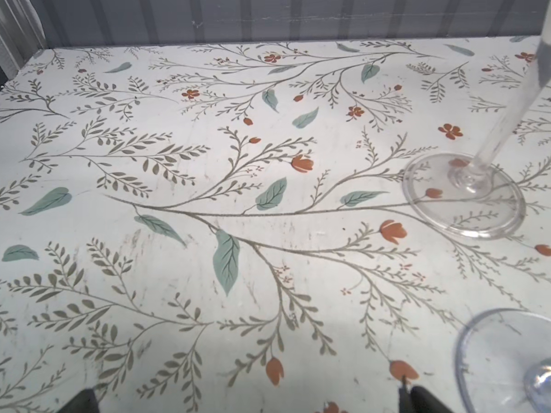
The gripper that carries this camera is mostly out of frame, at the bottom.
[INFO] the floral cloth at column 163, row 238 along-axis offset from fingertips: 10.3 centimeters.
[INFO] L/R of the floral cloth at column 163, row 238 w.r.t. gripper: Left.
